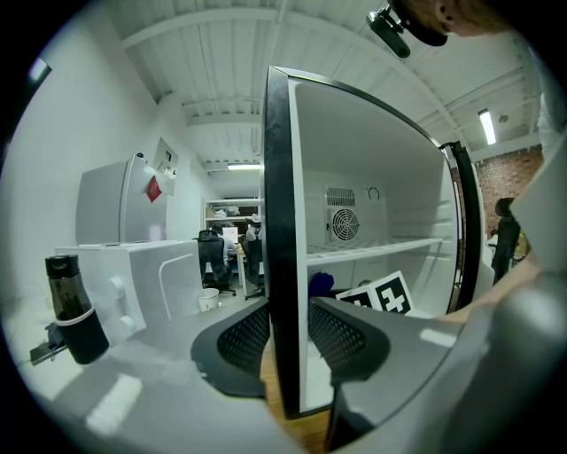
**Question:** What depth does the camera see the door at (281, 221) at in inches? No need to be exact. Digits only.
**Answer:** 4

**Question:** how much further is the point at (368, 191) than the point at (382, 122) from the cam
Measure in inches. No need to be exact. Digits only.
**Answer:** 8

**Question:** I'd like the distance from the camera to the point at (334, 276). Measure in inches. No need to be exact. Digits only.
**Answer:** 13

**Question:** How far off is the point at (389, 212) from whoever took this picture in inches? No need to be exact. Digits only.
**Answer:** 14

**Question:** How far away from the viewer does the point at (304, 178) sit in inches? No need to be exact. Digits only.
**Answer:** 12

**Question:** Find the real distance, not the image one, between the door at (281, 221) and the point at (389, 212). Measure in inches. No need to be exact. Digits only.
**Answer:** 16

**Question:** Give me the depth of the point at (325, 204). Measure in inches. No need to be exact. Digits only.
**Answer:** 13

